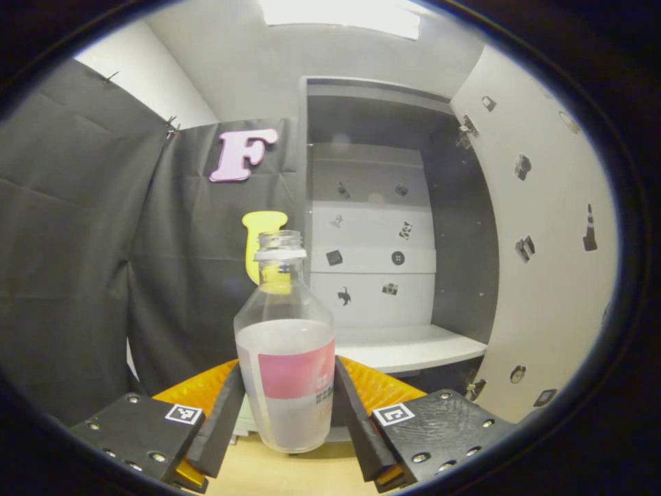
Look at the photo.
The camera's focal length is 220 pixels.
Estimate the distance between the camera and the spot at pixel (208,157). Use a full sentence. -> The spot at pixel (208,157) appears at a camera distance of 0.859 m.
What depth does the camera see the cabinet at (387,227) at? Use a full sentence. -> In this image, the depth of the cabinet at (387,227) is roughly 0.638 m.
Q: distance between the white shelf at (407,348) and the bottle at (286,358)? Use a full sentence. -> Measured point to point, the white shelf at (407,348) and the bottle at (286,358) are 0.397 m apart.
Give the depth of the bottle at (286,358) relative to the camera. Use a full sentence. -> The distance between the lens and the bottle at (286,358) is 0.093 m.
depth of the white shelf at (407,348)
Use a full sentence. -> From the viewpoint of this photo, the white shelf at (407,348) is 0.397 m away.
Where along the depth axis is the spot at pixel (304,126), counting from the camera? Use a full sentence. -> The estimated depth of the spot at pixel (304,126) from the camera is 0.335 m.
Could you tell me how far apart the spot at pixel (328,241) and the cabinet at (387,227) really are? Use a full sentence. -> The distance from the spot at pixel (328,241) to the cabinet at (387,227) is 0.182 m.
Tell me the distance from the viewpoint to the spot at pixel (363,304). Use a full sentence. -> The distance between the lens and the spot at pixel (363,304) is 0.596 m.
